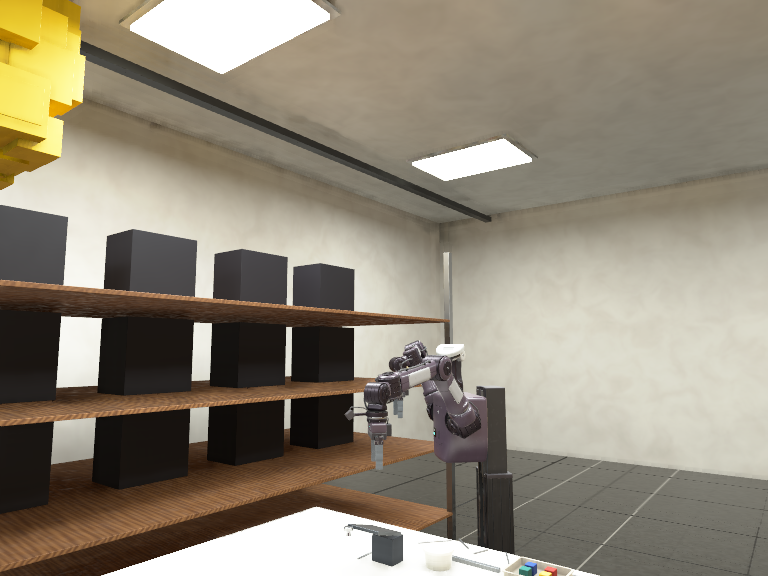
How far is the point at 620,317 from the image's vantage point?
709.6 centimetres

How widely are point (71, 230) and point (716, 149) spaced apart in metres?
6.277

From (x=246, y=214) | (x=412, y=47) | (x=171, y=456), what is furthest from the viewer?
(x=246, y=214)

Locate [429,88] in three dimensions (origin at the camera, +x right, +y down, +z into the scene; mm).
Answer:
(369, -1619, 4363)

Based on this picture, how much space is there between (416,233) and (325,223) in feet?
6.737

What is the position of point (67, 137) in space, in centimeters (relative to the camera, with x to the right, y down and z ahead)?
(-258.7, -123.0, 439.5)

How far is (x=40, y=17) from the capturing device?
268.5 cm

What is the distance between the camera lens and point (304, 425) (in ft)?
13.248

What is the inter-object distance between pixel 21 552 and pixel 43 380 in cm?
86.4

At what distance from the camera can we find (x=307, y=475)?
10.197ft

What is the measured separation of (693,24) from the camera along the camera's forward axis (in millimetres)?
3509

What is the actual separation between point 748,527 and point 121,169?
19.991ft

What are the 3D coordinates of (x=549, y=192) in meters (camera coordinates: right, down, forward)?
(2.225, -1.284, 7.229)

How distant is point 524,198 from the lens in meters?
7.513

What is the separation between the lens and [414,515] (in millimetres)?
3997

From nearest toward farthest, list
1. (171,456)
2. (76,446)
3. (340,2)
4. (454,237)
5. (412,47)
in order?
(171,456) → (340,2) → (412,47) → (76,446) → (454,237)

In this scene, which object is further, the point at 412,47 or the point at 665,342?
the point at 665,342

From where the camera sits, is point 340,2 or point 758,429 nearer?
point 340,2

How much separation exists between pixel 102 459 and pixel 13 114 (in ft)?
5.982

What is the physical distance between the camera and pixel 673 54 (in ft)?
12.677

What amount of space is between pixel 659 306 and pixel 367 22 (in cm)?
528.6

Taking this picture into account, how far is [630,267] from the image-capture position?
23.220 feet

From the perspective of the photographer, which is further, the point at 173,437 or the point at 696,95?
the point at 696,95
